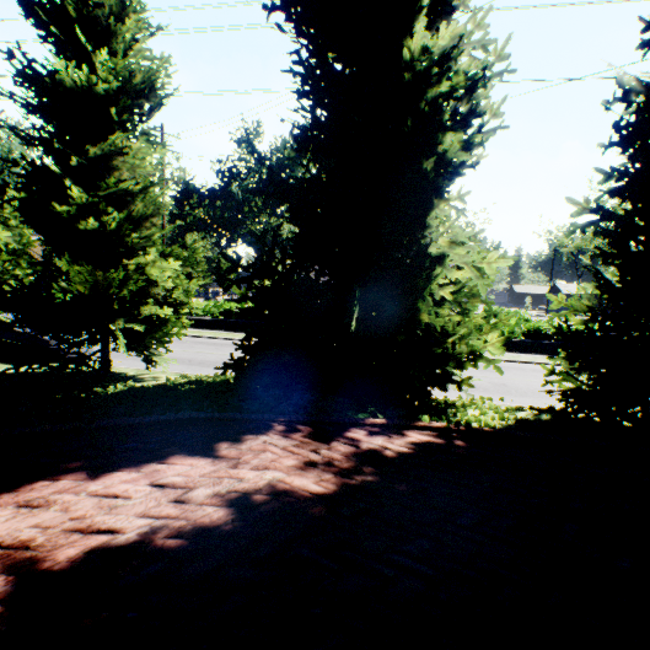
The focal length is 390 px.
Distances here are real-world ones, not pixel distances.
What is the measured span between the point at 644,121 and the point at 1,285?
1169cm

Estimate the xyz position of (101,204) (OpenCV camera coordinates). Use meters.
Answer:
(-4.20, -2.23, 7.62)

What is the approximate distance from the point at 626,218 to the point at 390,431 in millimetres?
5235

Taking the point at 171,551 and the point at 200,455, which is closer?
the point at 171,551

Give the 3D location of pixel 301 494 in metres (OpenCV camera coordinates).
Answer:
(-0.18, 1.36, 3.06)

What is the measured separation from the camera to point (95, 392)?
16.2ft

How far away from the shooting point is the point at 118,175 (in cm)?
841

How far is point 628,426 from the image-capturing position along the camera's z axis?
19.5 feet

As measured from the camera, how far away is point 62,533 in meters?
2.46

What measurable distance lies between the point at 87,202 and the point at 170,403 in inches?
188

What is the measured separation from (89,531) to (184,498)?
63 cm

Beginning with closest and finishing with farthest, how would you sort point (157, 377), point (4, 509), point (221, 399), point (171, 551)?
point (171, 551) → point (4, 509) → point (221, 399) → point (157, 377)

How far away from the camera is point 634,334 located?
25.9 feet

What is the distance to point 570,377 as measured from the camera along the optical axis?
762 centimetres

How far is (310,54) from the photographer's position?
6835 millimetres

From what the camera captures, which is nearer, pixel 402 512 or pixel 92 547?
pixel 92 547

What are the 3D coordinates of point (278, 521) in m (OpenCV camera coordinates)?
(-0.32, 1.37, 2.67)

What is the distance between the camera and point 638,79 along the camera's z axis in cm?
636

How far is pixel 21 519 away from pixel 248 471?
1.57m

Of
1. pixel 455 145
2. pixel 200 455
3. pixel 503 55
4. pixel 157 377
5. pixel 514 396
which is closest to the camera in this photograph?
pixel 200 455

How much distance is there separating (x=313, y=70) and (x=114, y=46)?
384 centimetres

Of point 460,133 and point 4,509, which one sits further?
point 460,133

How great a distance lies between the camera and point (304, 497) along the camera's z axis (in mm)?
3032
